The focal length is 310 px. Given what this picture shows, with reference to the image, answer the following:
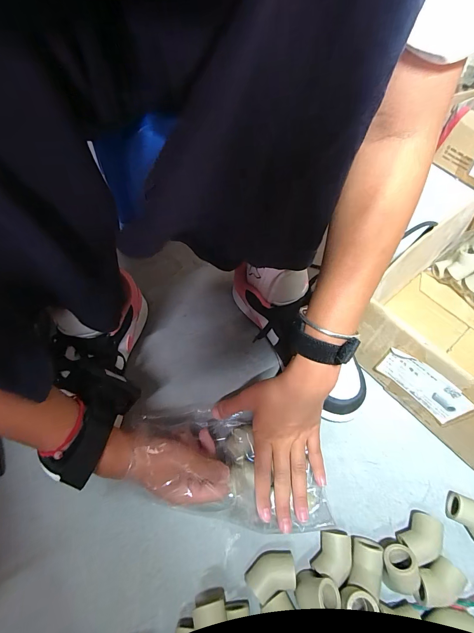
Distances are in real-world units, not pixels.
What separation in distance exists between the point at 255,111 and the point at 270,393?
235 mm

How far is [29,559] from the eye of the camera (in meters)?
0.314

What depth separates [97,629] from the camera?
28.3 cm

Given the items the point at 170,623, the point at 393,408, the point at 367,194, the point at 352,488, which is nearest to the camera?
the point at 367,194

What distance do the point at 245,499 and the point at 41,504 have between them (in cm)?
22.8

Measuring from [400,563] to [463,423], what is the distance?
0.152 metres

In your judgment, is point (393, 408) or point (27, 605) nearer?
point (27, 605)

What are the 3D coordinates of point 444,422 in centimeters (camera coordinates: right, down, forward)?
(23.6, 12.1, 35.0)

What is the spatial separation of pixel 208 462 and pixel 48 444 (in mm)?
149

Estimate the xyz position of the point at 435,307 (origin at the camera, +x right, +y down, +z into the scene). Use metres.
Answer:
(0.313, -0.015, 0.486)

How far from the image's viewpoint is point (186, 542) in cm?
32.1

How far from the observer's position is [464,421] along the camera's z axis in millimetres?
324

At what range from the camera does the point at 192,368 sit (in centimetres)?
42.7

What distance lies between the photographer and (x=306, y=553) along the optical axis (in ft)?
1.049

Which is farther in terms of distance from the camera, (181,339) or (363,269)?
(181,339)

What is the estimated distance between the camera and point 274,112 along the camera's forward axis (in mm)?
166

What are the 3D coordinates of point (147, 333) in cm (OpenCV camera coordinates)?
(-13.2, 2.4, 45.2)

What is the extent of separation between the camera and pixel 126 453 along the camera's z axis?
27.7cm

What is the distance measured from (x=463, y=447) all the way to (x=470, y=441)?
0.056ft

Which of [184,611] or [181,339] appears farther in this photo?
[181,339]

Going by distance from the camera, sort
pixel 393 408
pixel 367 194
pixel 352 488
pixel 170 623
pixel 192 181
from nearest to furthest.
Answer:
pixel 192 181 → pixel 367 194 → pixel 170 623 → pixel 352 488 → pixel 393 408

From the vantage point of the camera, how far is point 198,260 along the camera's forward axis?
0.537 meters

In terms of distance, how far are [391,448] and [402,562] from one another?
11.6cm
